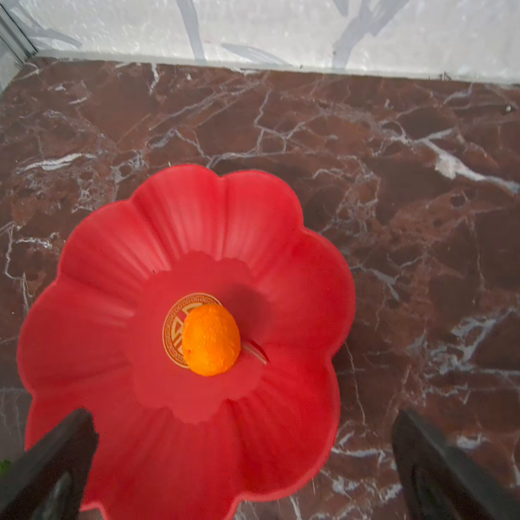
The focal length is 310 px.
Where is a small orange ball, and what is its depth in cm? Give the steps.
Location: (212, 343)
Endpoints: (182, 345), (239, 334)
Size in the image = sqrt((239 - 182)^2 + (345 - 334)^2) = 58 px
Real size: about 4.1 cm
Depth = focal length * real size / size in the image = 310 * 4.1 / 58 = 21.9 cm
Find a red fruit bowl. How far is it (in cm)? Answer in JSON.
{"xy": [206, 443], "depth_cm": 21.8}
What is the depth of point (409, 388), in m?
0.217
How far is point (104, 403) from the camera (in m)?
0.242
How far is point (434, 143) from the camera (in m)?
0.292
